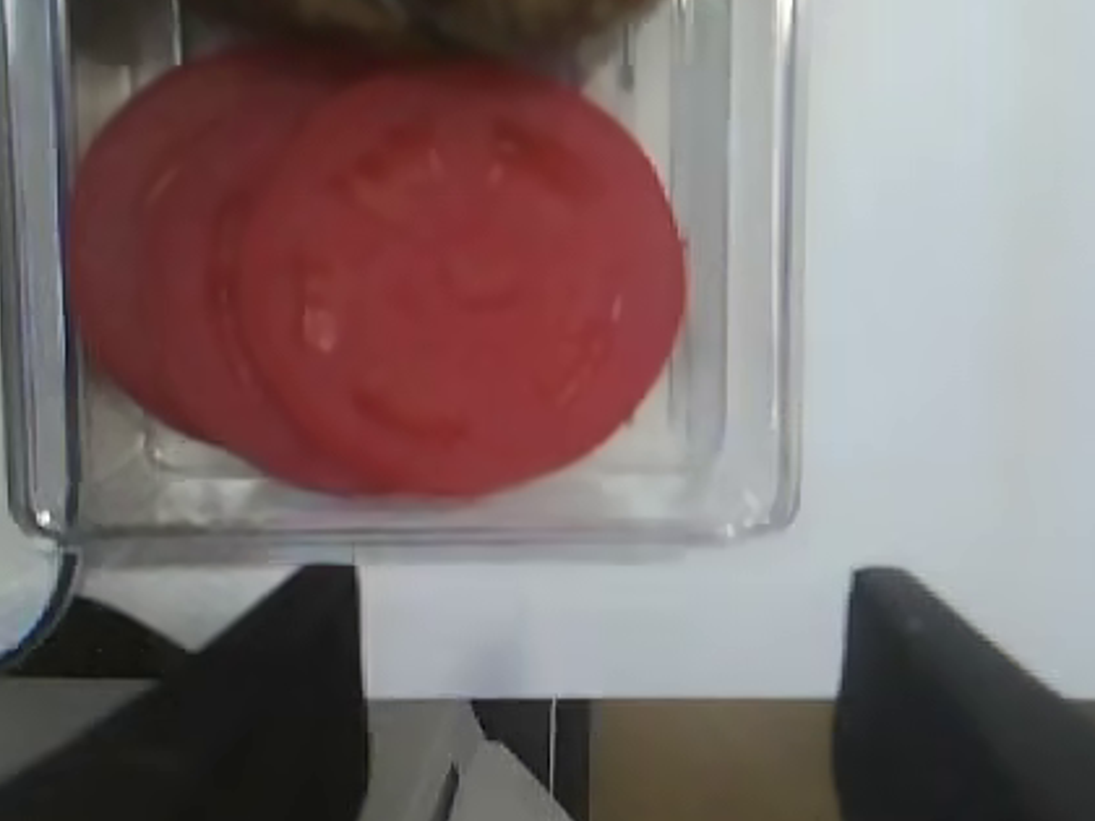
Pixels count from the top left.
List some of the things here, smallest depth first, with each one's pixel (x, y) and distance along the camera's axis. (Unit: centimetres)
1. red tomato slice: [196, 222]; 22.2 cm
2. red tomato slice: [126, 165]; 22.3 cm
3. red tomato slice: [462, 280]; 23.3 cm

